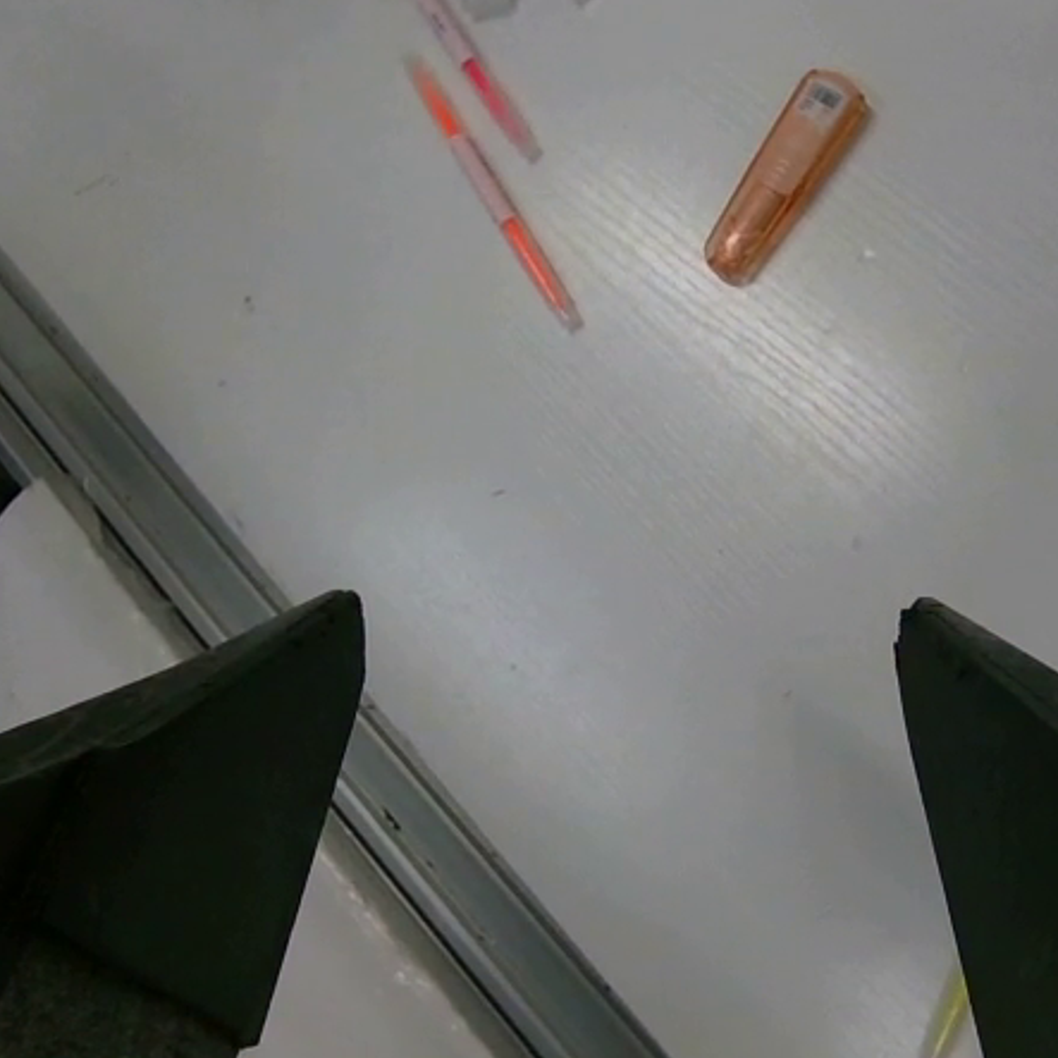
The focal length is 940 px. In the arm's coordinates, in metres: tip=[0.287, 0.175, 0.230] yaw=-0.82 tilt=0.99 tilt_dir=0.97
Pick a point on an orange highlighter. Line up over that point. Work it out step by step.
Orange highlighter: pixel (825, 113)
Going straight down, the gripper lands at: (831, 594)
Offset right in the picture: about 0.004 m
Offset up in the picture: about 0.178 m
Picture right, in the arm's axes = (cos(yaw), sin(yaw)) = (cos(-0.82), sin(-0.82)) = (0.682, -0.731)
Picture up, in the arm's axes = (-sin(yaw), cos(yaw)) = (0.731, 0.682)
Move = offset right * picture right + offset up * picture up = 0.004 * (0.682, -0.731) + 0.178 * (0.731, 0.682) = (0.133, 0.118) m
Goal = tip + move = (0.287, 0.175) + (0.133, 0.118) = (0.420, 0.293) m
Length of the move = sqrt(0.133^2 + 0.118^2) = 0.178 m
Already lined up (within 0.02 m)? 0.178 >= 0.02, so no
